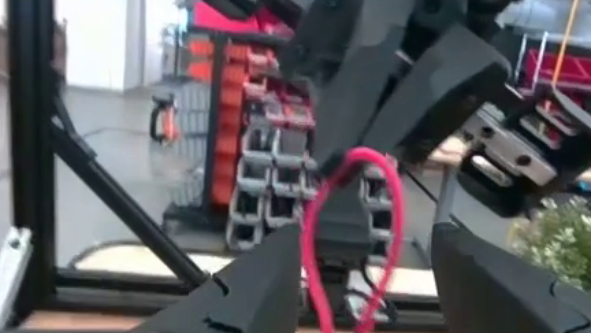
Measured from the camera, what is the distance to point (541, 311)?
0.06 metres

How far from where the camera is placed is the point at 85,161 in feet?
1.67

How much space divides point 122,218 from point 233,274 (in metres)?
0.49

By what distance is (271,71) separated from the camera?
7.347 feet

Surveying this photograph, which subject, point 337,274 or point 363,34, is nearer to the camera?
point 363,34

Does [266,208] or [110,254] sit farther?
[266,208]

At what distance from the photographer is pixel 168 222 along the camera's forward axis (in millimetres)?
2598

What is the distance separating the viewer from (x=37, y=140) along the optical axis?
0.49m

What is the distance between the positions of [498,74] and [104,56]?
18.780 feet

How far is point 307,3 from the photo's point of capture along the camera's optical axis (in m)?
0.17

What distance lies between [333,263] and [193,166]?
7.428ft

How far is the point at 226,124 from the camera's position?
8.088 ft

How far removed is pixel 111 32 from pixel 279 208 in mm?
4006

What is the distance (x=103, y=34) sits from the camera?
204.52 inches

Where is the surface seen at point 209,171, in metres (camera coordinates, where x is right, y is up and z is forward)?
(-0.482, -0.031, 2.548)

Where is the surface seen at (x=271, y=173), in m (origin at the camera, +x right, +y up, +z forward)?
(-0.112, -0.033, 2.151)

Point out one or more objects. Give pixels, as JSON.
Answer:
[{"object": "red rubber band", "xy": [349, 258]}]

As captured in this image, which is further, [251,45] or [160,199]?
[160,199]
